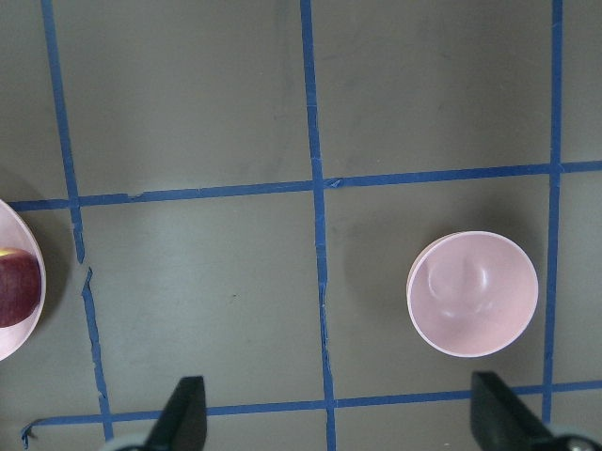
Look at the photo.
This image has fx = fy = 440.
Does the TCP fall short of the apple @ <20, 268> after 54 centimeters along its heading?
No
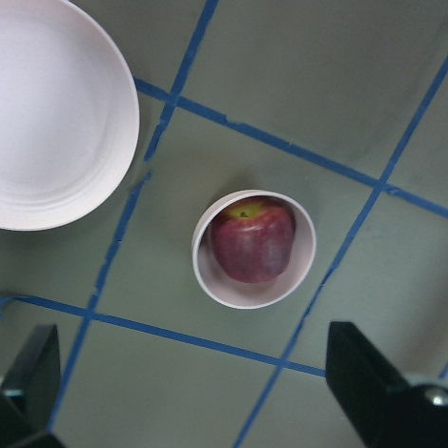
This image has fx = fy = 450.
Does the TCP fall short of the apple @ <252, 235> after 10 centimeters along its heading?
Yes
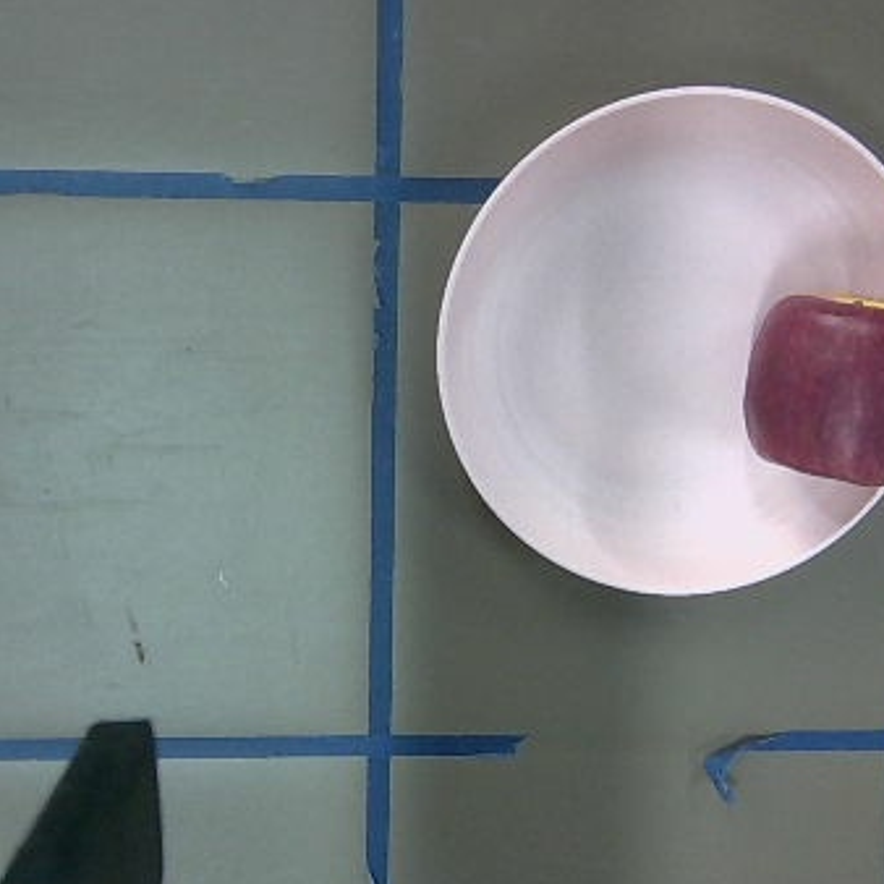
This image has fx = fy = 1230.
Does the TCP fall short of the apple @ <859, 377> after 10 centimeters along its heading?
Yes
